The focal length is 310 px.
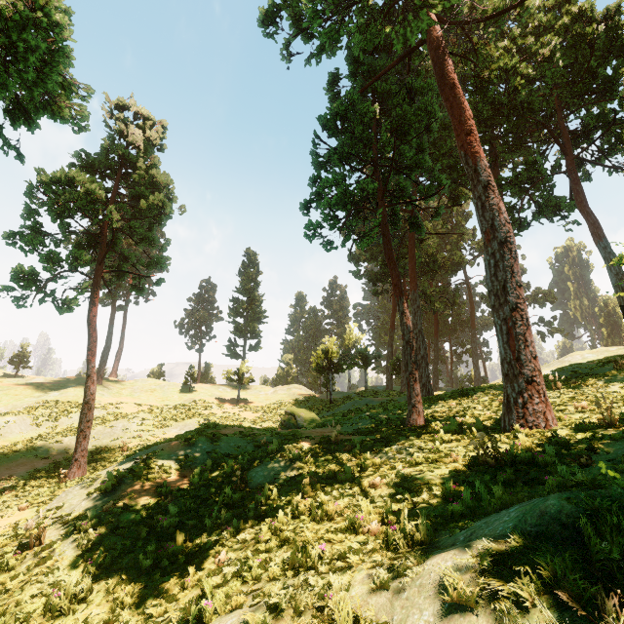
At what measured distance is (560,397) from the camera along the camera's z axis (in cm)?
1407

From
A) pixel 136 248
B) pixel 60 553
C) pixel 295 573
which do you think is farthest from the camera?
pixel 136 248

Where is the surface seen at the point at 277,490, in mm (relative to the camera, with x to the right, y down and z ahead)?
(-1068, 5519, 9625)

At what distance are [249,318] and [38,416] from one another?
30.2 m

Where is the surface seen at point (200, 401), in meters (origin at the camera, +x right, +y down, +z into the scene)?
(-12.56, 10.03, 35.09)

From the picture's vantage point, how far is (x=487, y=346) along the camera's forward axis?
6412cm

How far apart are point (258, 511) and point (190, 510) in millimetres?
2358

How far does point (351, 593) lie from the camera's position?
382 centimetres

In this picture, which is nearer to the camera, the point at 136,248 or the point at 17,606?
the point at 17,606

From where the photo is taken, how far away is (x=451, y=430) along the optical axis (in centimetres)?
1067

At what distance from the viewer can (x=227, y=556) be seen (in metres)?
6.79

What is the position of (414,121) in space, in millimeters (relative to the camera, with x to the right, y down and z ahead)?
(5466, -10128, 16578)

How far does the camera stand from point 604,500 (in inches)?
126

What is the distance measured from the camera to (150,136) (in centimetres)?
2173

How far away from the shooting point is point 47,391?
34.2 metres

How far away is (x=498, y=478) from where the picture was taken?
697 centimetres

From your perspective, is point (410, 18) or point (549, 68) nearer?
point (410, 18)

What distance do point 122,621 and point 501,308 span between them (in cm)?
1276

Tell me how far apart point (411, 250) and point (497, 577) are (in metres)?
27.7

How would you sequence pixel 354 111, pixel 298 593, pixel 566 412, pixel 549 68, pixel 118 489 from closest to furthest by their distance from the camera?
pixel 298 593
pixel 118 489
pixel 566 412
pixel 354 111
pixel 549 68

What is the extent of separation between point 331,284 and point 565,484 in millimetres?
69144

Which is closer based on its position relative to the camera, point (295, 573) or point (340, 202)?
point (295, 573)

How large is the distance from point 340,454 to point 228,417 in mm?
19523
